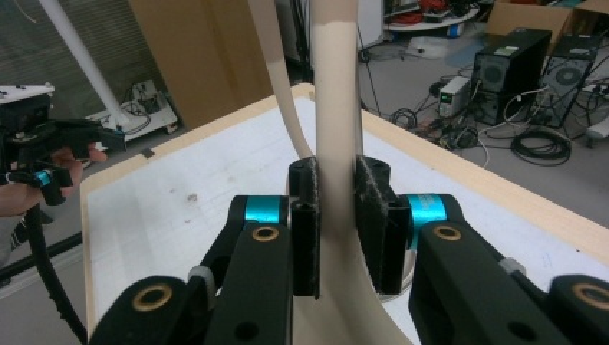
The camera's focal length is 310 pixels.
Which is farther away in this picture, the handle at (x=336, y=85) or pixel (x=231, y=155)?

pixel (x=231, y=155)

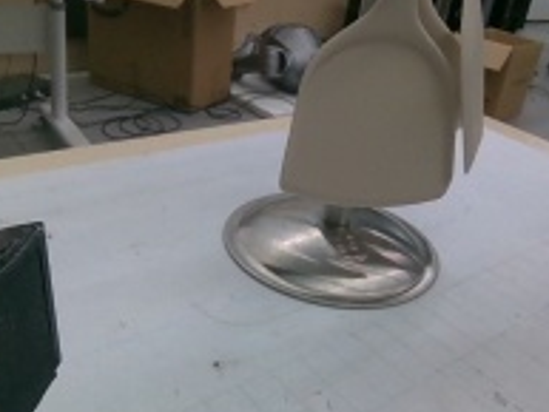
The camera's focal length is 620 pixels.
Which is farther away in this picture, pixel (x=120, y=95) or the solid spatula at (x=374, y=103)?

pixel (x=120, y=95)

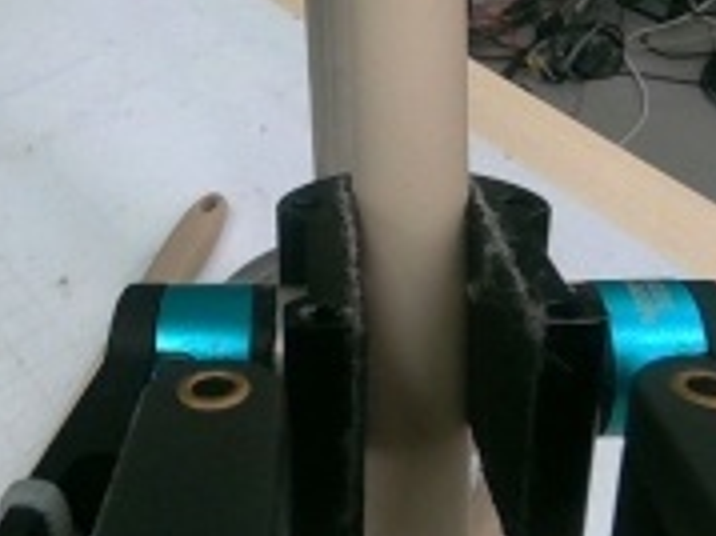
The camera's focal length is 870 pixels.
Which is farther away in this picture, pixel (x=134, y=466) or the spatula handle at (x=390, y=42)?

spatula handle at (x=390, y=42)

